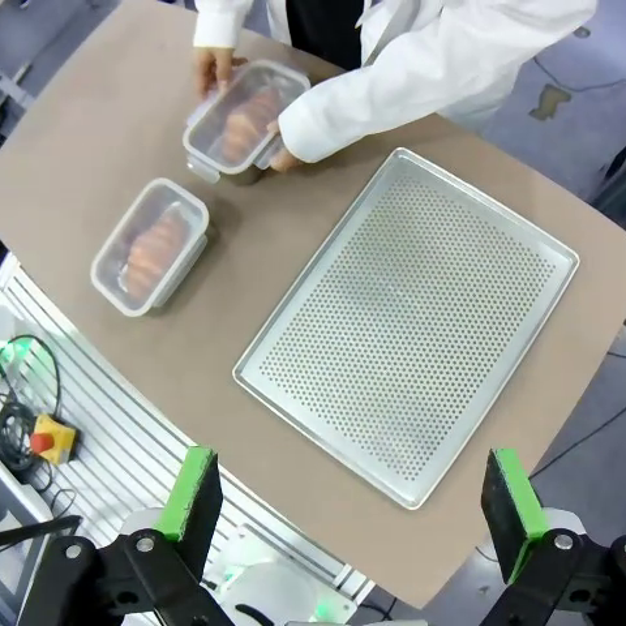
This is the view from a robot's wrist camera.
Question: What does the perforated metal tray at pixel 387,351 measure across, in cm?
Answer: roughly 31cm

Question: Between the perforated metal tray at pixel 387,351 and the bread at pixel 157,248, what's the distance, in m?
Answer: roughly 0.37m

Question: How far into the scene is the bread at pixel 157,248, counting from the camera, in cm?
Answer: roughly 66cm

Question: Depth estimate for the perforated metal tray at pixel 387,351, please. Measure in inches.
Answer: roughly 24in

